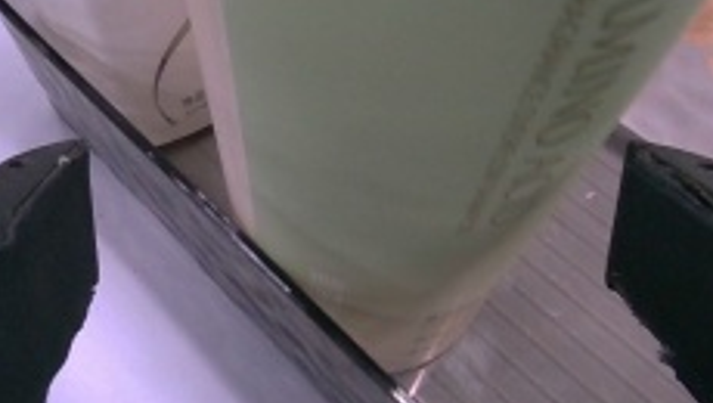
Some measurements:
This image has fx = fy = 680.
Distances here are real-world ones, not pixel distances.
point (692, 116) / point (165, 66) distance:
7 inches
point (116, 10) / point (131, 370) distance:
4 inches
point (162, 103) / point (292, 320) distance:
4 inches
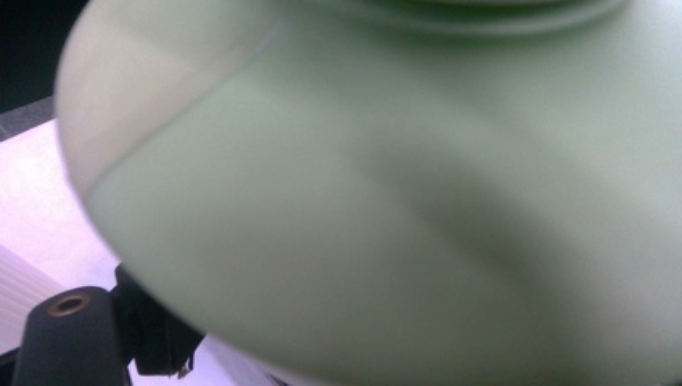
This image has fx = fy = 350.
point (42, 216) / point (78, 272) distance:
3 inches
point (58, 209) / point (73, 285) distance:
3 inches
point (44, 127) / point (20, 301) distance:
9 inches
